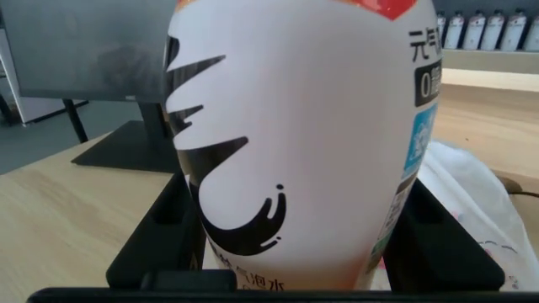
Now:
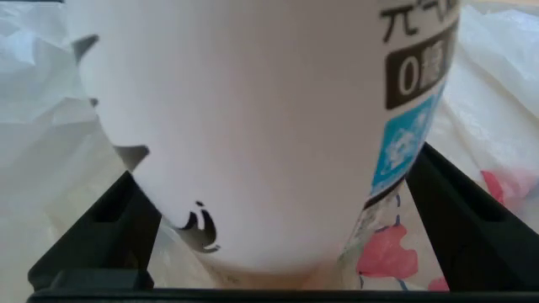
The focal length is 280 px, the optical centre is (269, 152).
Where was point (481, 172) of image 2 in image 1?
hidden
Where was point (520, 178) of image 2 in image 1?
[451, 214]
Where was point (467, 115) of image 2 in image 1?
[426, 183]
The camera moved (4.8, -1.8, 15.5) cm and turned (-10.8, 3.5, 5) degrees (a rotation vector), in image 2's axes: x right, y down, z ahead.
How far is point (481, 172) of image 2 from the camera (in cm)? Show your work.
In image 1: hidden, so can't triangulate
Depth by eye ≈ 13.0 cm
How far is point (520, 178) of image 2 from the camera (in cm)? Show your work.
In image 1: (451, 214)
Lens distortion: small
With the camera's turn undone = (451, 214) rotated by (10.8, -3.5, -5) degrees = (427, 145)
Disparity in x = 427 - 520 = -93 px
Pixels from centre = 427 - 269 = 158 px
Depth = (focal length × move right - pixels from centre × move ahead) / disparity = (280 × 4.8 - 158 × 15.5) / (-93) = (1344 - 2449) / (-93) = -1105 / (-93) = 11.9 cm
